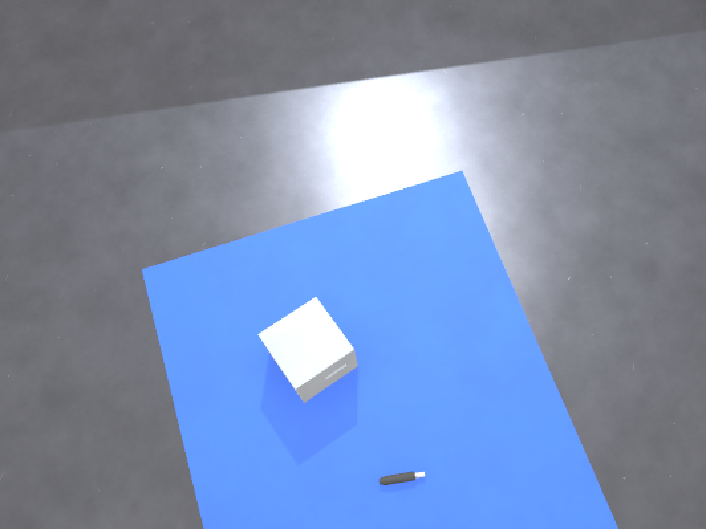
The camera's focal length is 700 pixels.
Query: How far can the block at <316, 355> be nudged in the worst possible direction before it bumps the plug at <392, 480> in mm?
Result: 118 millimetres
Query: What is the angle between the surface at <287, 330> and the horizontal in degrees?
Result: 0°
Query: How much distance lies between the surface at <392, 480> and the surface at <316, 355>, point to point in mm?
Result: 157 millimetres
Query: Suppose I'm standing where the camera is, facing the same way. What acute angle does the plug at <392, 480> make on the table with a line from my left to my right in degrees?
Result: 8°
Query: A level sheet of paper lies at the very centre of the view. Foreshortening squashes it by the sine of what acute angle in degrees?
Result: 66°
